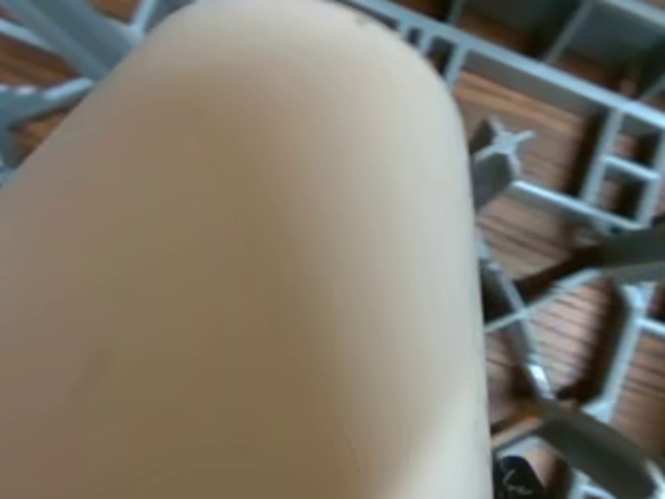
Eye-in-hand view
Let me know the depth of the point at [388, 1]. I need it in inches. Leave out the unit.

9

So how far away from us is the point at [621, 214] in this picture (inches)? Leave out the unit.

9

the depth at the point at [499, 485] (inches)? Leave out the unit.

3

